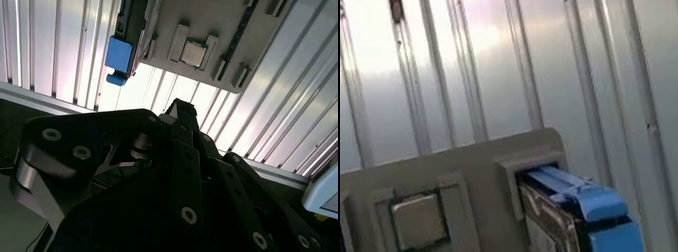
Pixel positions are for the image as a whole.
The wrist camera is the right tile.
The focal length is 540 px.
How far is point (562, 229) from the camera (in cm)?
23.5
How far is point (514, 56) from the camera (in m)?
0.373
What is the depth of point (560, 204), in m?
0.235
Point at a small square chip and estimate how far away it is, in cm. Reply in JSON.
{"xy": [417, 222], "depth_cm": 35.0}
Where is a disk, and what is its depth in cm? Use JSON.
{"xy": [586, 237], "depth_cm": 21.4}
